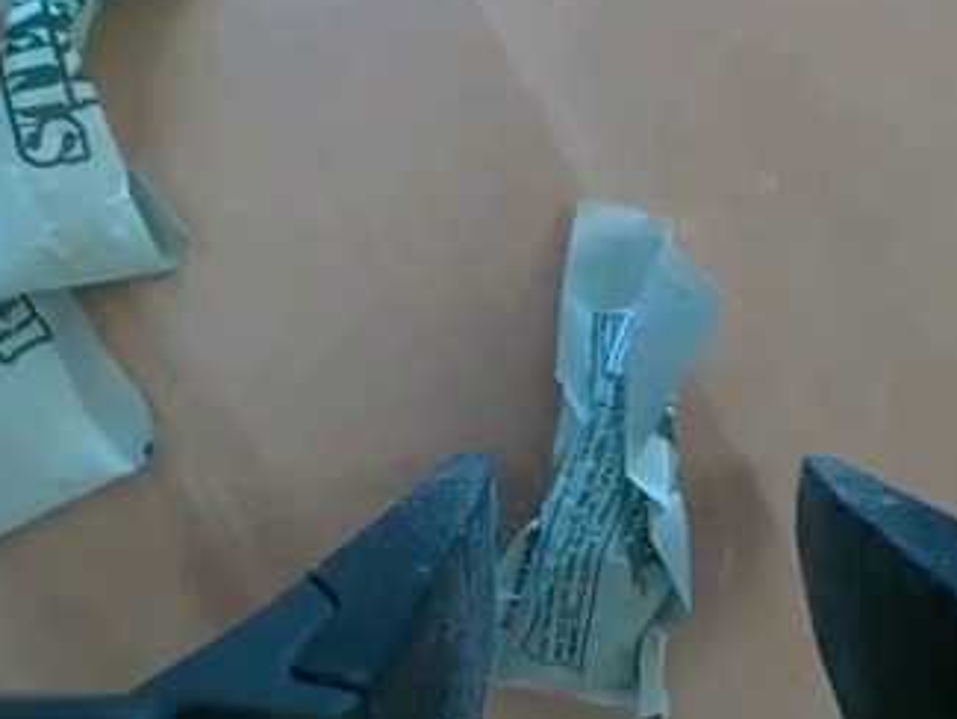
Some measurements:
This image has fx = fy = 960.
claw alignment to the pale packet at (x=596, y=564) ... Left: 7 millimetres, down: 7 millimetres.
